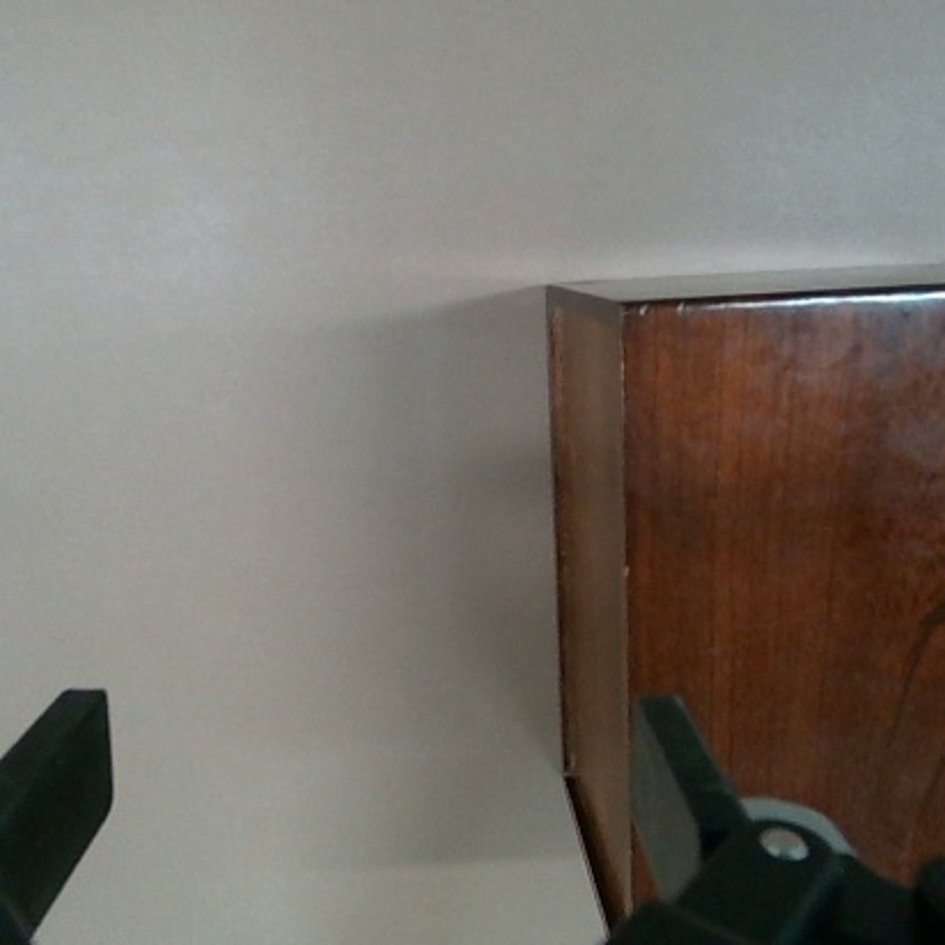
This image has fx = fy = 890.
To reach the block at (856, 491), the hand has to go right.
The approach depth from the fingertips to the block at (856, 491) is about 8.3 in.
